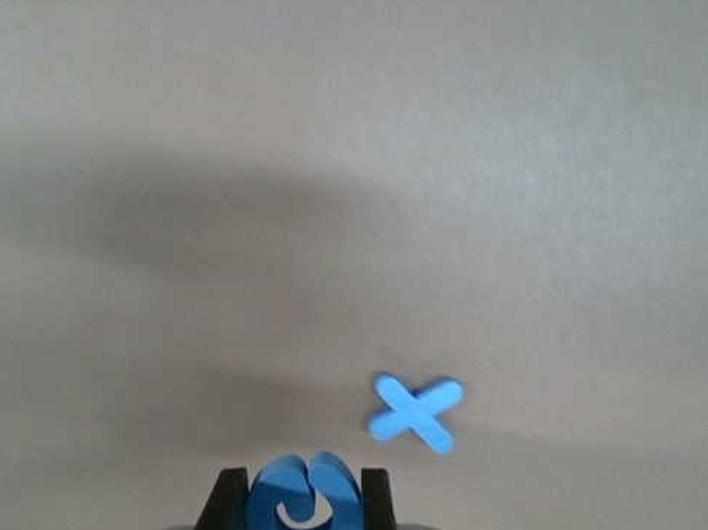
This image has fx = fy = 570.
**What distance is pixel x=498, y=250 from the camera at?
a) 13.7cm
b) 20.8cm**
b

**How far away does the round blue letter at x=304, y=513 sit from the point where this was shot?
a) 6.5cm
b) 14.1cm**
b

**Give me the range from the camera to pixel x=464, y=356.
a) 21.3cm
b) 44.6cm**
a

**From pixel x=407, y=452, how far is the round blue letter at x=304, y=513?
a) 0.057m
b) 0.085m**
b

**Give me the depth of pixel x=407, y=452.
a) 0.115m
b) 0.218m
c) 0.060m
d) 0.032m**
b

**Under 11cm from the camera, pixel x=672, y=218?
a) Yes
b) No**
b

